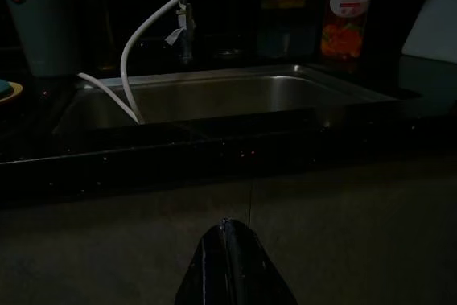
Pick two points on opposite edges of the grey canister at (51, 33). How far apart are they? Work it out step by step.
Physical span ≈ 10.6 cm
Opposite edges: (20, 37), (77, 31)
Span in pixels = sqrt((77 - 20)^2 + (37 - 31)^2) = 57 px
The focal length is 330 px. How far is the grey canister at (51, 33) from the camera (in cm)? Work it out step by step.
Distance = focal length * physical span / span in pixels = 330 * 10.6 / 57 = 61.4 cm
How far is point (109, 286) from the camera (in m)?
0.439
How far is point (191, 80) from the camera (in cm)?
74.9
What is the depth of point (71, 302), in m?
0.441
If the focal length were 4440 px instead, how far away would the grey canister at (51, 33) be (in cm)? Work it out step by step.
Distance = focal length * physical span / span in pixels = 4440 * 10.6 / 57 = 825.7 cm
